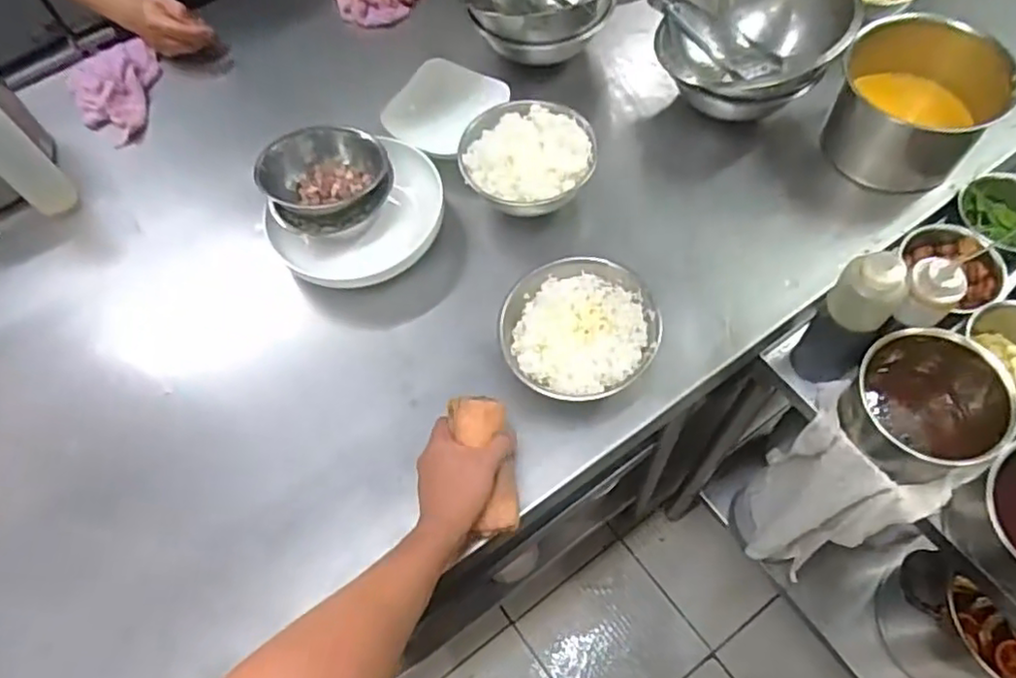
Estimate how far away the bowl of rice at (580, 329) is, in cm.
73.6
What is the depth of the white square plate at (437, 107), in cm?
89.6
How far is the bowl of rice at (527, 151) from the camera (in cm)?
83.7
